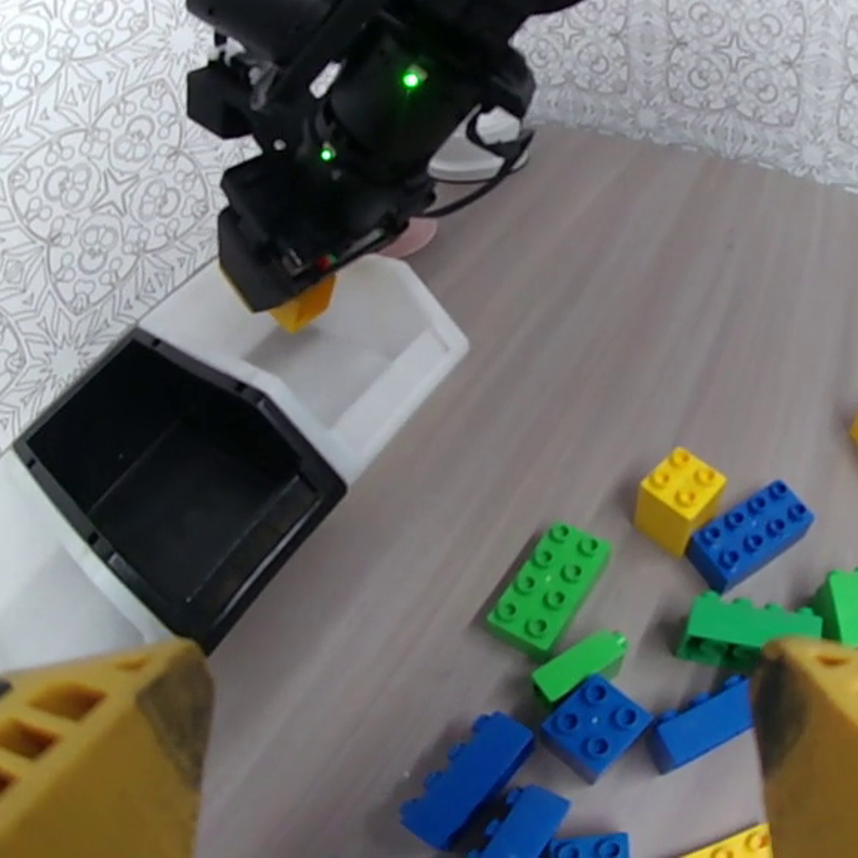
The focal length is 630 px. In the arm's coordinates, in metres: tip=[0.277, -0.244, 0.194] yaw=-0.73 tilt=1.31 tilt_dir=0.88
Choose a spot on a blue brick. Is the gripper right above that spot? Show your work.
Blue brick: at (482, 762)
Spot straight below the gripper: (525, 809)
Error right in the image ≈ -0.016 m
Error up in the image ≈ 0.022 m
Image right, in the arm's axes = (cos(yaw), sin(yaw)) = (cos(-0.73), sin(-0.73)) = (0.745, -0.667)
Image up, in the arm's axes = (-sin(yaw), cos(yaw)) = (0.667, 0.745)
Move = error right × image right + error up × image up = -0.016 × (0.745, -0.667) + 0.022 × (0.667, 0.745) = (0.003, 0.027) m
New position = tip + move = (0.277, -0.244) + (0.003, 0.027) = (0.280, -0.217) m
Length of the move = √(0.003² + 0.027²) = 0.027 m
Lined up (within 0.02 m)? 0.027 ≥ 0.02, so no
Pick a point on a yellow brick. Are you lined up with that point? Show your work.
Yellow brick: at (680, 492)
Spot straight below the gripper: (525, 809)
Error right in the image ≈ 0.080 m
Error up in the image ≈ 0.137 m
Image right, in the arm's axes = (cos(yaw), sin(yaw)) = (cos(-0.73), sin(-0.73)) = (0.745, -0.667)
Image up, in the arm's axes = (-sin(yaw), cos(yaw)) = (0.667, 0.745)
Move = error right × image right + error up × image up = 0.080 × (0.745, -0.667) + 0.137 × (0.667, 0.745) = (0.151, 0.049) m
New position = tip + move = (0.277, -0.244) + (0.151, 0.049) = (0.428, -0.195) m
Length of the move = √(0.151² + 0.049²) = 0.159 m
Lined up (within 0.02 m)? 0.159 ≥ 0.02, so no
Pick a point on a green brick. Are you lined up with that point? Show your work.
Green brick: at (559, 573)
Spot straight below the gripper: (525, 809)
Error right in the image ≈ 0.021 m
Error up in the image ≈ 0.115 m
Image right, in the arm's axes = (cos(yaw), sin(yaw)) = (cos(-0.73), sin(-0.73)) = (0.745, -0.667)
Image up, in the arm's axes = (-sin(yaw), cos(yaw)) = (0.667, 0.745)
Move = error right × image right + error up × image up = 0.021 × (0.745, -0.667) + 0.115 × (0.667, 0.745) = (0.092, 0.072) m
New position = tip + move = (0.277, -0.244) + (0.092, 0.072) = (0.369, -0.172) m
Length of the move = √(0.092² + 0.072²) = 0.117 m
Lined up (within 0.02 m)? 0.117 ≥ 0.02, so no
